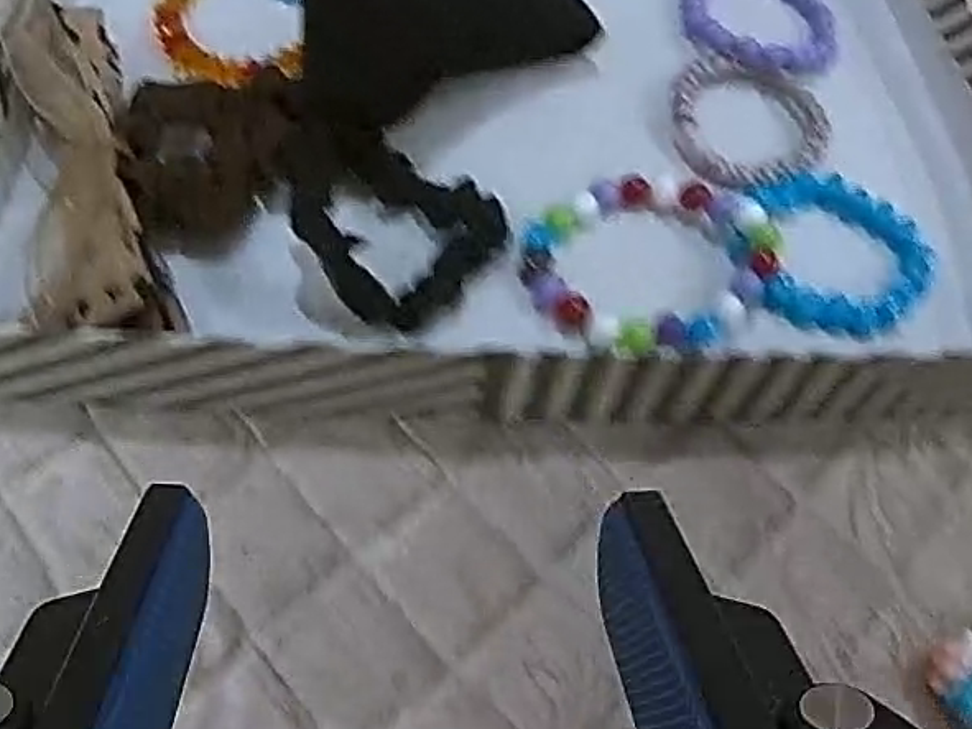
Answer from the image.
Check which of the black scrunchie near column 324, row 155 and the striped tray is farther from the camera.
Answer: The farther one is the black scrunchie.
